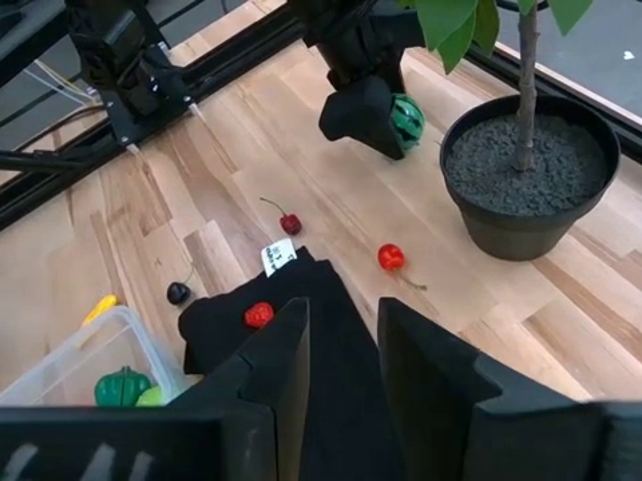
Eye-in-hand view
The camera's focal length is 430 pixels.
I need to know which is nearer the camera, the plant pot @ (x=527, y=175) or the dark berry @ (x=177, y=293).
the plant pot

I need to know which is nearer the camera, point (x=581, y=40) or point (x=602, y=322).
point (x=602, y=322)

I need to know which is nearer the camera, point (x=373, y=132) or point (x=605, y=80).
point (x=373, y=132)

I need to know which is nearer the camera, point (x=147, y=400) or point (x=630, y=410).
point (x=630, y=410)

For this image, determine the depth of point (x=563, y=62).
170 cm

